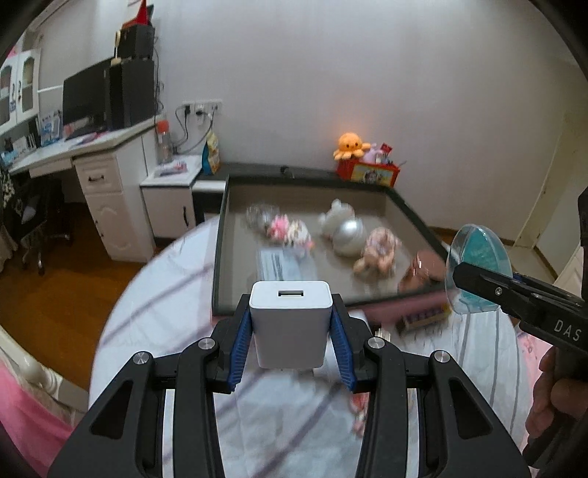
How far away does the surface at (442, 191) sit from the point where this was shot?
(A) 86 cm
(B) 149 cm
B
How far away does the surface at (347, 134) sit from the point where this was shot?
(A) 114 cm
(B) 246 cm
A
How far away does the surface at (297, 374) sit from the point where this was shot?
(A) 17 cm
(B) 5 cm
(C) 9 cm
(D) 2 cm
A
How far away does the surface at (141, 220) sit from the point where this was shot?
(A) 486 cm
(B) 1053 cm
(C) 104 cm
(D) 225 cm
C
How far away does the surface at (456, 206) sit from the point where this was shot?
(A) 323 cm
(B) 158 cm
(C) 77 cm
B
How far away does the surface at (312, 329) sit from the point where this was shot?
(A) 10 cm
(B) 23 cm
A
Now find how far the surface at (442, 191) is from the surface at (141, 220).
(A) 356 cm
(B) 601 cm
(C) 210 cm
C
